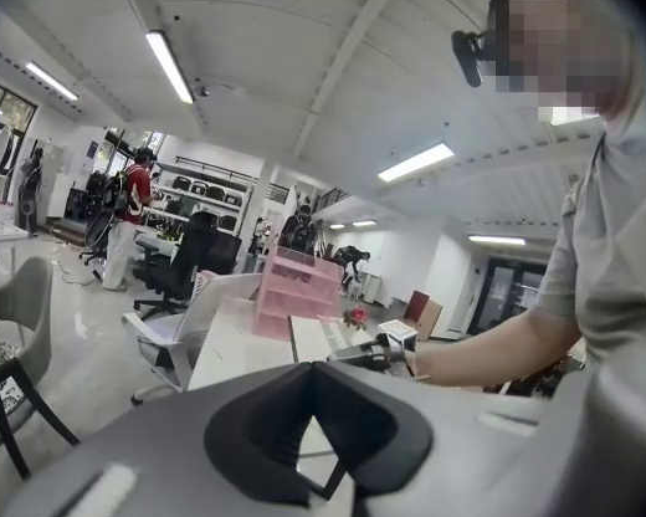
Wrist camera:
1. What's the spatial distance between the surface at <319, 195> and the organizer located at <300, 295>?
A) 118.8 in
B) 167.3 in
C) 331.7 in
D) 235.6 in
D
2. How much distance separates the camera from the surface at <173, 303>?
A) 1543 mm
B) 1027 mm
A
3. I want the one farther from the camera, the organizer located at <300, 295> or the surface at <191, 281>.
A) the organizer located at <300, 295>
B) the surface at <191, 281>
B
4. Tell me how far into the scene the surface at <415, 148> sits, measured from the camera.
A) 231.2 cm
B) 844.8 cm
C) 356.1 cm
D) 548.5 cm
A
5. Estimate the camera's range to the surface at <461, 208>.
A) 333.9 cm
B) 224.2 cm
A
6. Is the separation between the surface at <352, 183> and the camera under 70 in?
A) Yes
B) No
B
